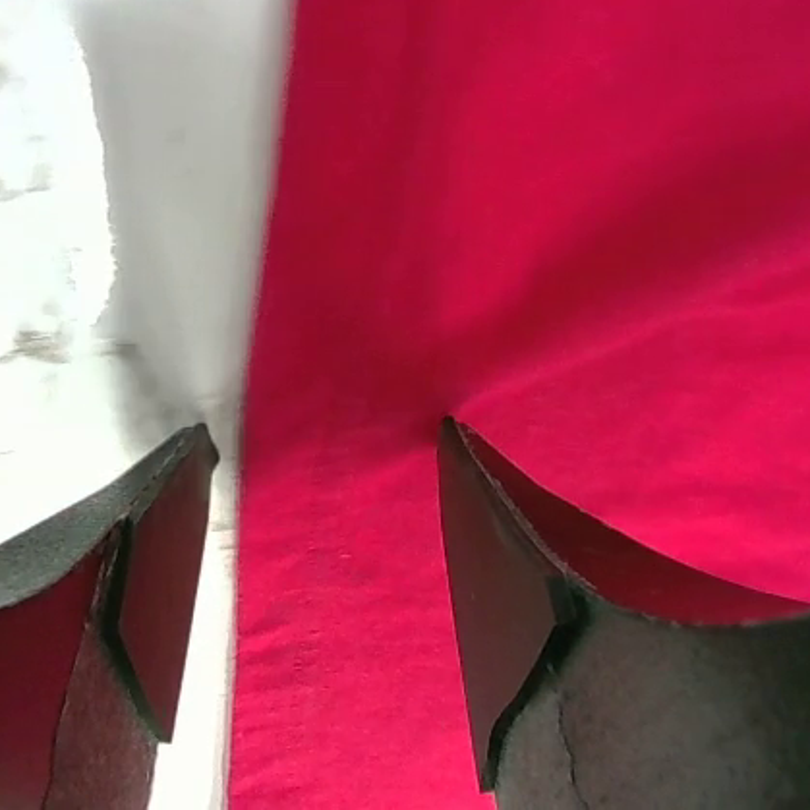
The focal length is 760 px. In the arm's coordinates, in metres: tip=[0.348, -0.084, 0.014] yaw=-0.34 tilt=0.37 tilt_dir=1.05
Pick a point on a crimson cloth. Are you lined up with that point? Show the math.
Crimson cloth: at (569, 173)
Where the gripper would land: (318, 434)
Error right in the image: about 0.043 m
Error up in the image: about 0.053 m
Image right, in the arm's axes = (cos(yaw), sin(yaw)) = (cos(-0.34), sin(-0.34)) = (0.943, -0.333)
Image up, in the arm's axes = (-sin(yaw), cos(yaw)) = (0.333, 0.943)
Move = error right * image right + error up * image up = 0.043 * (0.943, -0.333) + 0.053 * (0.333, 0.943) = (0.058, 0.036) m
Target = tip + move = (0.348, -0.084) + (0.058, 0.036) = (0.406, -0.048) m
Length of the move = sqrt(0.058^2 + 0.036^2) = 0.068 m
Lined up (within 0.02 m)? 0.068 >= 0.02, so no
